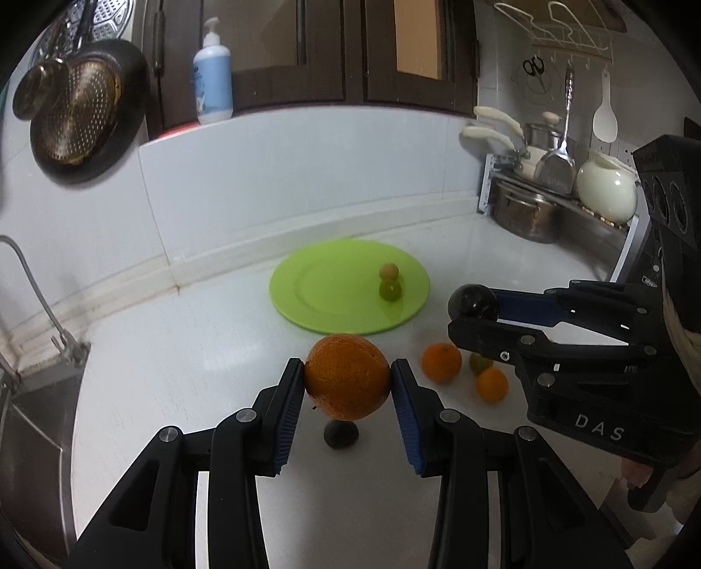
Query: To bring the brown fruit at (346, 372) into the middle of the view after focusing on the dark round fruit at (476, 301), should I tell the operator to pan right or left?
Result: left
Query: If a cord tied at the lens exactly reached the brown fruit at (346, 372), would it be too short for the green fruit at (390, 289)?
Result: yes
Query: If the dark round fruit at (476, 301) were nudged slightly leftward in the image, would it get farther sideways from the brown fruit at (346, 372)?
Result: no
